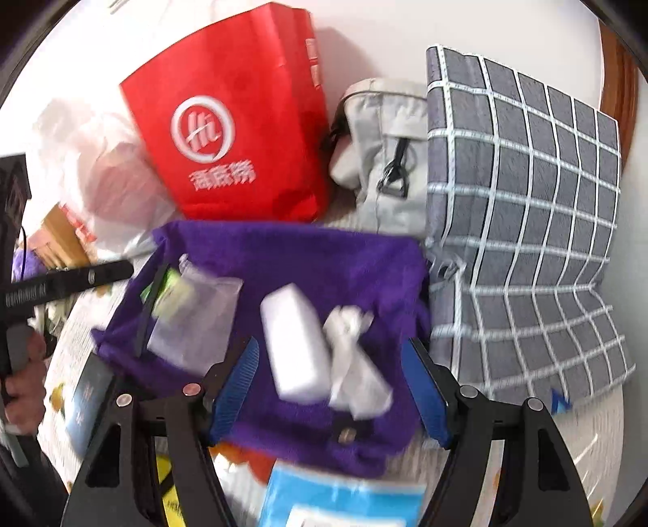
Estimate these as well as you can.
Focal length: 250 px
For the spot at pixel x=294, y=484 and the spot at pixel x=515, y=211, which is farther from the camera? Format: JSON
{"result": "spot at pixel x=515, y=211"}
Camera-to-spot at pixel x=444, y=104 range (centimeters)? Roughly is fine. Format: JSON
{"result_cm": 14}
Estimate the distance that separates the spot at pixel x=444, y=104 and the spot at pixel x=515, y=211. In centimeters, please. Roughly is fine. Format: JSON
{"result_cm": 10}
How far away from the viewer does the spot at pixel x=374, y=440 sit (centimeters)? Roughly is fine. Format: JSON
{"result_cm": 13}
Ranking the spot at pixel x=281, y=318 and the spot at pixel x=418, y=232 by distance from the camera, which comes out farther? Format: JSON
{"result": "spot at pixel x=418, y=232"}
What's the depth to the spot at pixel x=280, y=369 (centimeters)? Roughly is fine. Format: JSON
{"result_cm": 15}
